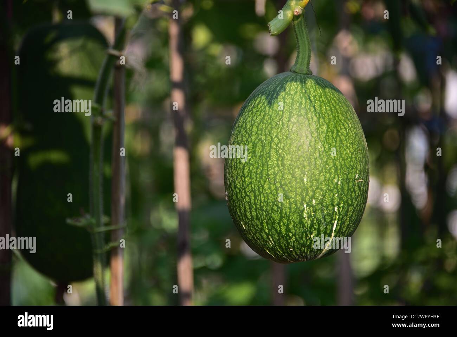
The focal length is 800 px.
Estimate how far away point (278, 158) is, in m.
0.904
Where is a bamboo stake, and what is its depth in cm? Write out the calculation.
Location: (118, 180)
Endpoints: (116, 304), (118, 18)
Size in the image = √((118 − 116)² + (304 − 18)²) = 286 px
True size ≈ 38.9 cm
Distance = focal length × true size ÷ size in the image = 800 × 38.9 ÷ 286 = 108.8 cm
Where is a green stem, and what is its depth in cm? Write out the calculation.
Location: (98, 166)
Endpoints: (98, 304), (123, 27)
Size in the image = √((123 − 98)² + (304 − 27)²) = 278 px
True size ≈ 36.7 cm
Distance = focal length × true size ÷ size in the image = 800 × 36.7 ÷ 278 = 105.6 cm
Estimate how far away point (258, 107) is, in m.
0.931
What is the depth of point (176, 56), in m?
1.165
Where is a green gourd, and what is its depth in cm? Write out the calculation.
Location: (297, 162)
Endpoints: (295, 261), (306, 1)
Size in the image = √((306 − 295)² + (261 − 1)²) = 260 px
True size ≈ 29.8 cm
Distance = focal length × true size ÷ size in the image = 800 × 29.8 ÷ 260 = 91.7 cm
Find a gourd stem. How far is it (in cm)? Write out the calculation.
Location: (301, 45)
Endpoints: (303, 11), (303, 73)
Size in the image = 73 − 11 = 62 px
True size ≈ 7.1 cm
Distance = focal length × true size ÷ size in the image = 800 × 7.1 ÷ 62 = 91.6 cm
